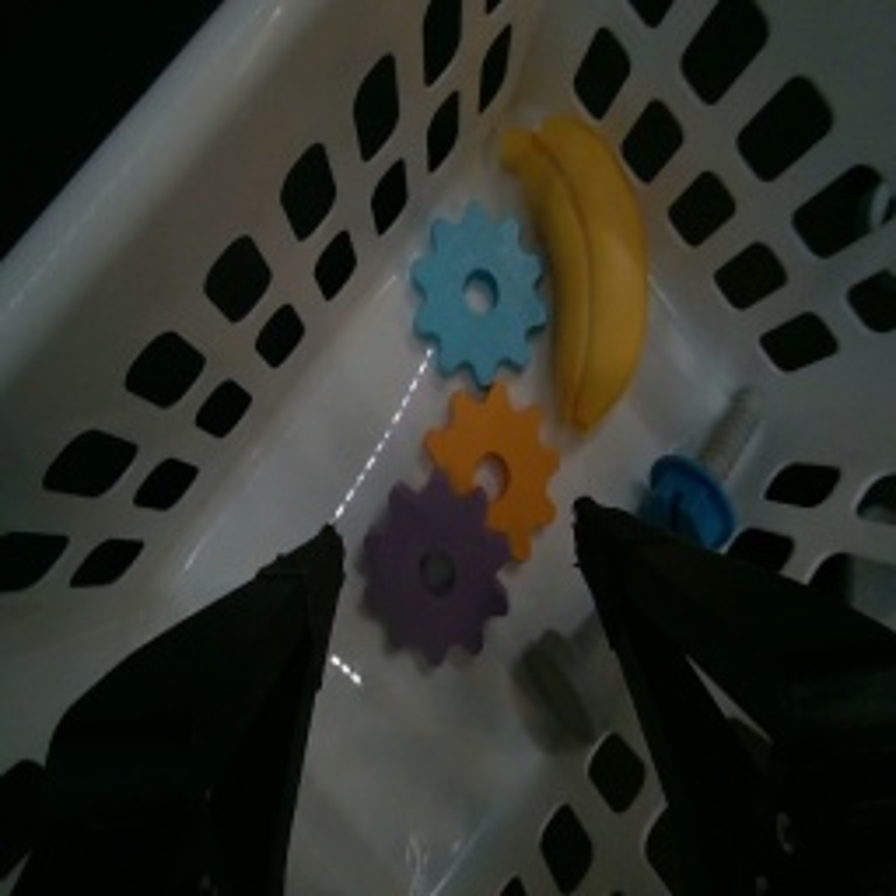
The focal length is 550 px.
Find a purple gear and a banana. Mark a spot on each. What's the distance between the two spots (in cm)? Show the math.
Purple gear: pixel (435, 561), depth ≈ 20.2 cm
Banana: pixel (582, 204), depth ≈ 19.6 cm
Offset across the image ≈ 11.0 cm
Depth offset = 20.2 − 19.6 = 0.6 cm
Distance = √(offset across the image² + depth offset²) = √(11.0² + 0.6²) = 11.0 cm
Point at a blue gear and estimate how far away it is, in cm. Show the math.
Position in the image: (467, 253)
Edges: (421, 295), (537, 295)
Size in pixels = 537 − 421 = 116 px
Physical size ≈ 4.5 cm
Distance from the camera = focal length × physical size / size in pixels = 550 × 4.5 / 116 = 21.3 cm
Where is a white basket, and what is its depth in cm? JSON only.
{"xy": [138, 526], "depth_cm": 17.0}
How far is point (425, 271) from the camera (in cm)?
21.0
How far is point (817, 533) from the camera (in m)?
0.180
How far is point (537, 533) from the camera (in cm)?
21.5
